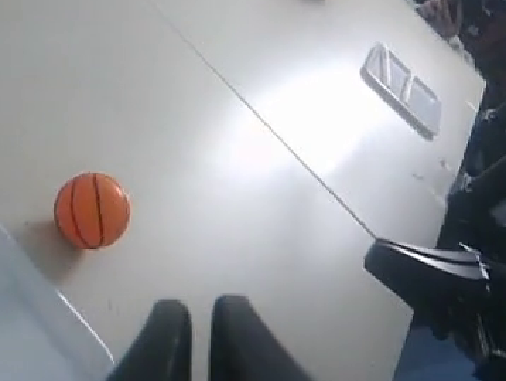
width across the orange ball at (92, 208) ... 57 mm
camera-to-orange ball at (92, 208) distance ... 516 mm
the orange ball at (92, 208) distance from the small grey tray at (402, 88) ... 983 mm
